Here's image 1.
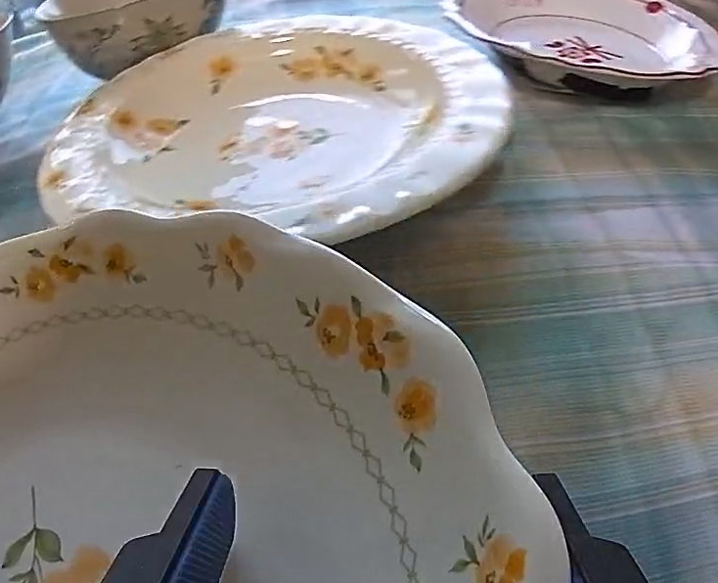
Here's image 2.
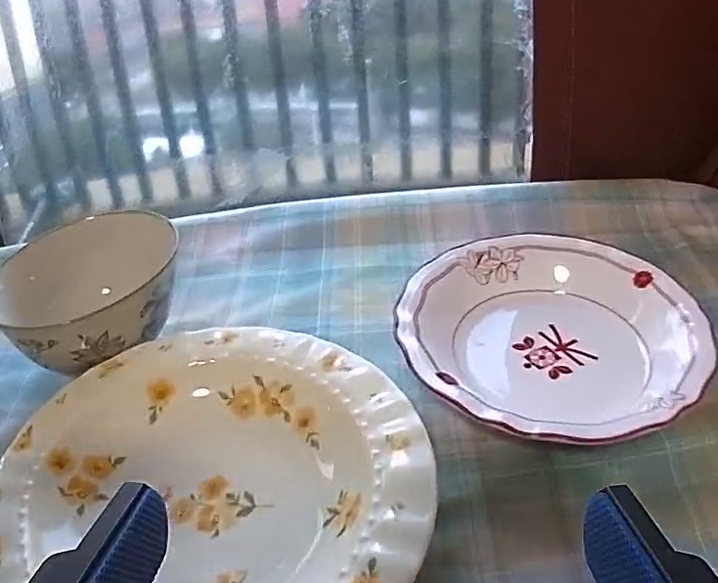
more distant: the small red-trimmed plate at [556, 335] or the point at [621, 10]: point at [621, 10]
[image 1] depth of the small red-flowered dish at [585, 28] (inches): 14.0
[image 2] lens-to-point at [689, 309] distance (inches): 12.0
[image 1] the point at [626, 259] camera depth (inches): 8.2
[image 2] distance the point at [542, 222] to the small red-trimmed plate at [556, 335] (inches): 5.2
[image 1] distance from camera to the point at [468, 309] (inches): 7.7
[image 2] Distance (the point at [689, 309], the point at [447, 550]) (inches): 7.6
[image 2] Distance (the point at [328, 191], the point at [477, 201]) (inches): 10.1
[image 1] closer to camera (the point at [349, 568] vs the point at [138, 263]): point at [349, 568]
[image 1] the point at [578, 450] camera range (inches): 6.2
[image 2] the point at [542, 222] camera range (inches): 17.3
